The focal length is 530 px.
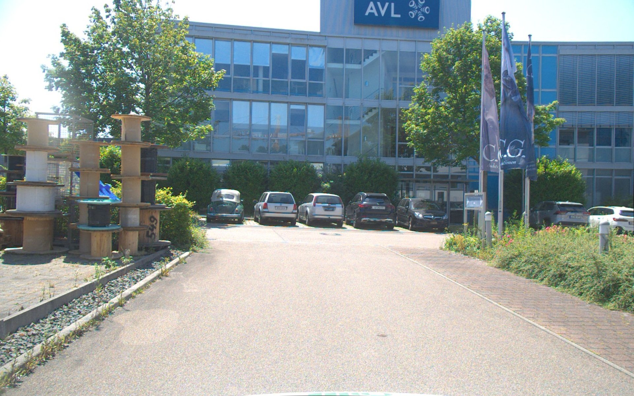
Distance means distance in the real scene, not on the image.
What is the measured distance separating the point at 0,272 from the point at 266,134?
26072 mm

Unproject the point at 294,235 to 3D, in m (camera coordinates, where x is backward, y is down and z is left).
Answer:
(-19.57, 1.41, 1.03)

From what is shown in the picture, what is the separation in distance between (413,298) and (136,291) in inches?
163

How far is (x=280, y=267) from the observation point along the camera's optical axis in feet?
36.0

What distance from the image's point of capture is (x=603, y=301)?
8.05 m

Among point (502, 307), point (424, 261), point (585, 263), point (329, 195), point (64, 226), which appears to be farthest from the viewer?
point (329, 195)

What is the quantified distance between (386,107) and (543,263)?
25807mm

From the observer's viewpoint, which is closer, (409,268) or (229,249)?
(409,268)

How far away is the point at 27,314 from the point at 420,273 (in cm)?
711

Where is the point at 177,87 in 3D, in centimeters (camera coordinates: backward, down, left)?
(-2665, -509, 723)

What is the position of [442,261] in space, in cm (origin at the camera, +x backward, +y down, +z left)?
(-1278, 152, -289)

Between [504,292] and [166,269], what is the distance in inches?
231

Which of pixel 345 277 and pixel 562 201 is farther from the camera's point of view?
pixel 562 201

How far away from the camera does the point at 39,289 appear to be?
727 centimetres

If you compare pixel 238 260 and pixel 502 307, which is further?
pixel 238 260

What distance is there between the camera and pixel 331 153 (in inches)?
1466

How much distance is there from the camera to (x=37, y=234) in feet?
35.6

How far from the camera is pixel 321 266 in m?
11.3

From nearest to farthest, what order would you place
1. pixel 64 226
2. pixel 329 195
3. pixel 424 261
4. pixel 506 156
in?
pixel 424 261, pixel 64 226, pixel 506 156, pixel 329 195

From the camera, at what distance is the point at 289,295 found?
8056 mm

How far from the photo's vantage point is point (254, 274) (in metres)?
9.94

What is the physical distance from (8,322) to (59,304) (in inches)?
47.5

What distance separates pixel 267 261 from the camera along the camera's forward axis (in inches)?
464
